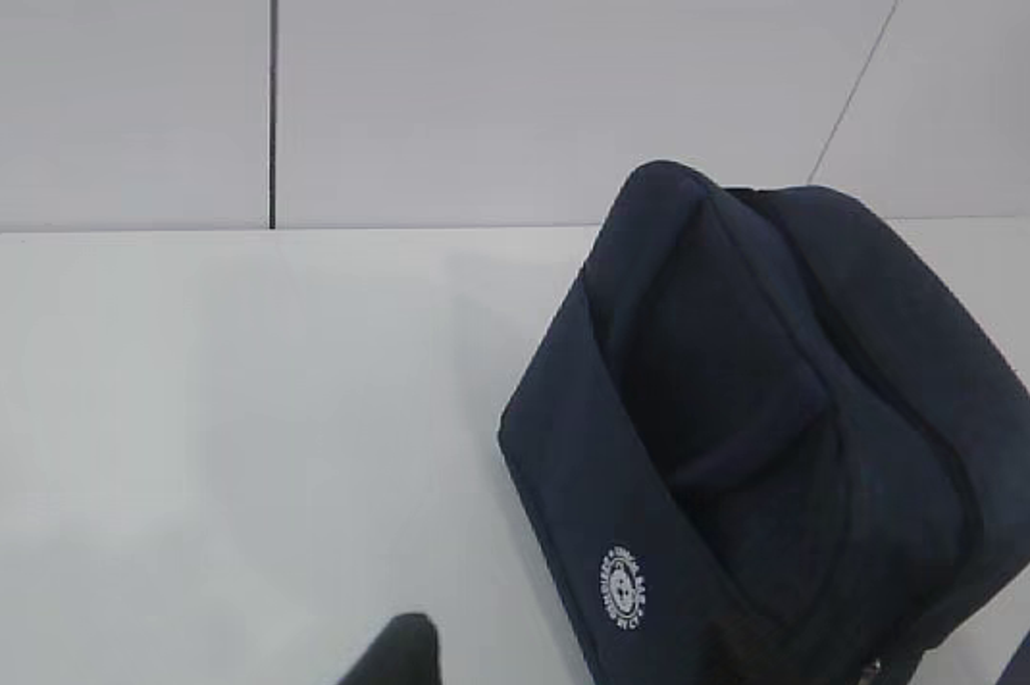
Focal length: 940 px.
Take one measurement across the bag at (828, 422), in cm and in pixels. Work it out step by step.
Physical size ≈ 21.7 cm
Edge pixels: (539, 538), (998, 354)
Size in the image = √((998 - 539)² + (538 - 354)²) = 495 px
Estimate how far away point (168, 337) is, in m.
0.508
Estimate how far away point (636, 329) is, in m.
0.402
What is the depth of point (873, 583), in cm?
31.4
